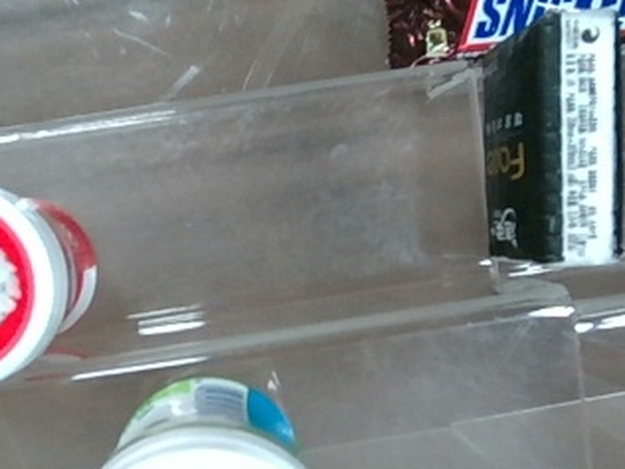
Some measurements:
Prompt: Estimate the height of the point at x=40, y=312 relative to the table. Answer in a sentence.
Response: Relative to the table, the height of the point at x=40, y=312 is 7 in.

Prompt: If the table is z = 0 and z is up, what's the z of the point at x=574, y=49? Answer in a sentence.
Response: Measured up from the table, the point at x=574, y=49 is at 6 in.

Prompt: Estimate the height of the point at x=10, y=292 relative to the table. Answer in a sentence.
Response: Measured up from the table, the point at x=10, y=292 is at 7 in.

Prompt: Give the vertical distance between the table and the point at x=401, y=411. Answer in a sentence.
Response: The point at x=401, y=411 is 6 in above the table.

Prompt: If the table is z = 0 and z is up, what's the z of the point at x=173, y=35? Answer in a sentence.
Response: Measured up from the table, the point at x=173, y=35 is at 0 in.

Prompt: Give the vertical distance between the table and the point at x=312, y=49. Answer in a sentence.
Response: Relative to the table, the height of the point at x=312, y=49 is 0 in.

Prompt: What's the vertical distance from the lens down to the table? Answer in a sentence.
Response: The lens's height over the table is 14 in.

